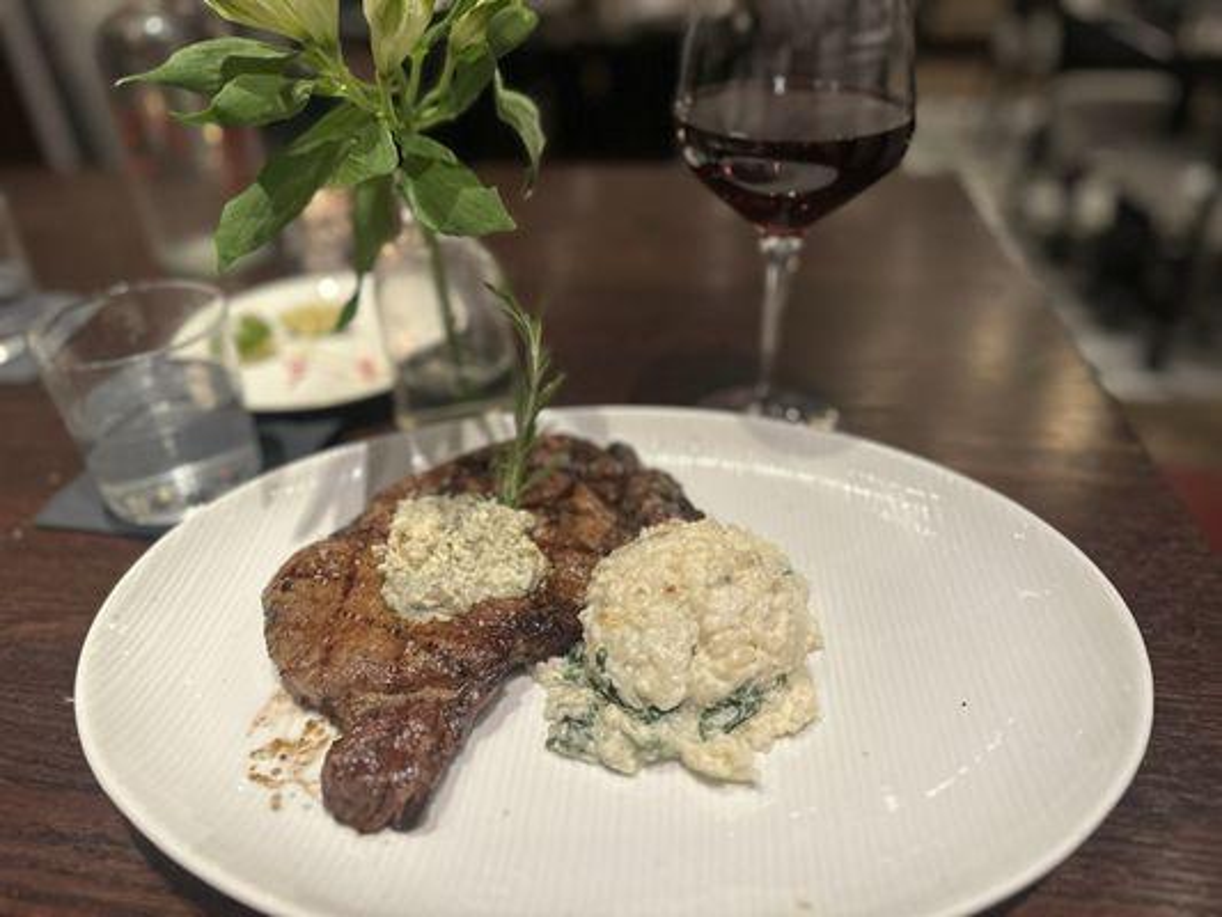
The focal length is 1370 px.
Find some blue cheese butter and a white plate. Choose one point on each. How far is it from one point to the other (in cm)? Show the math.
Blue cheese butter: pixel (457, 555), depth: about 53.0 cm
White plate: pixel (312, 356), depth: about 73.6 cm
Offset in the image plane: about 13.6 cm
Depth offset = 73.6 - 53.0 = 20.6 cm
Total distance = sqrt(offset in the image plane^2 + depth offset^2) = sqrt(13.6^2 + 20.6^2) = 24.7 cm
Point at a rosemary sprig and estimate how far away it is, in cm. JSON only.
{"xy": [526, 400], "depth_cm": 55.8}
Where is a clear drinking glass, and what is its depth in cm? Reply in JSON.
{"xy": [150, 397], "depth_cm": 64.8}
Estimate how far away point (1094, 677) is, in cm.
49.8
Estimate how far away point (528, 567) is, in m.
0.537
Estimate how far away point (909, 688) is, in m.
0.513
